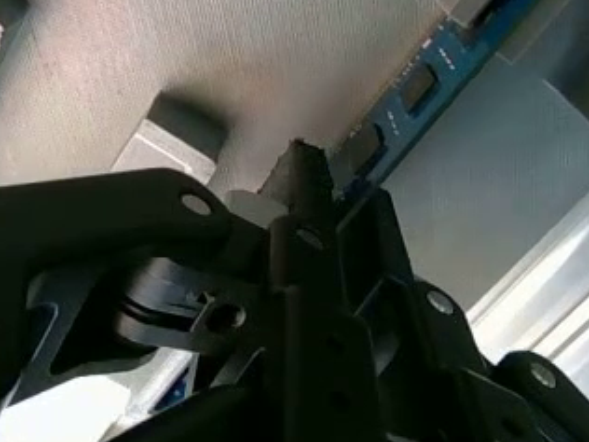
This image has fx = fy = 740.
Of point [17, 79] and point [280, 288], the lower depth value goes to point [280, 288].
Of point [360, 349] and point [360, 127], the lower depth value goes to point [360, 349].
Point [360, 349] lies at a distance from point [569, 159] of about 90 mm.
From the lens, point [369, 148] is about 145 mm away.
The range from the camera to point [575, 47] is 151 mm.
Measured point to point, point [17, 79] and point [280, 288] are 84 mm apart.
